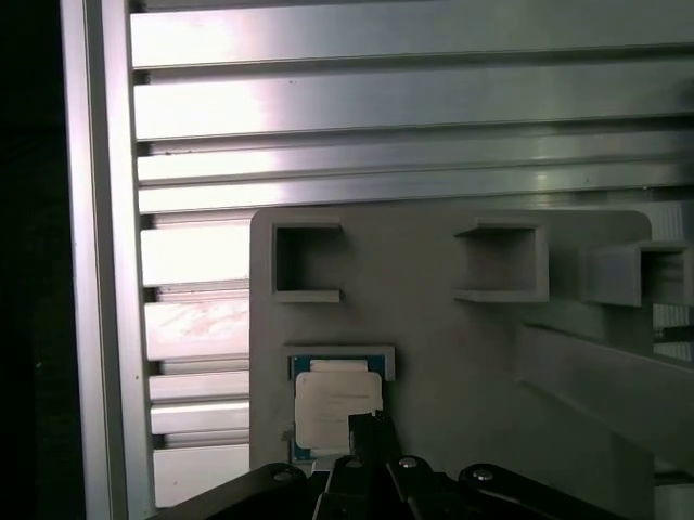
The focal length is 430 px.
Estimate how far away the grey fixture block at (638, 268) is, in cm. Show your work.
Real span ≈ 2.9 cm
Opposite edges: (638, 242), (638, 306)
Span in pixels = 306 - 242 = 64 px
Distance from the camera = focal length × real span / span in pixels = 430 × 2.9 / 64 = 19.5 cm
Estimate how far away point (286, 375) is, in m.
0.21
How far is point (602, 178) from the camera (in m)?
0.24
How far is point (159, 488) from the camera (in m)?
0.23
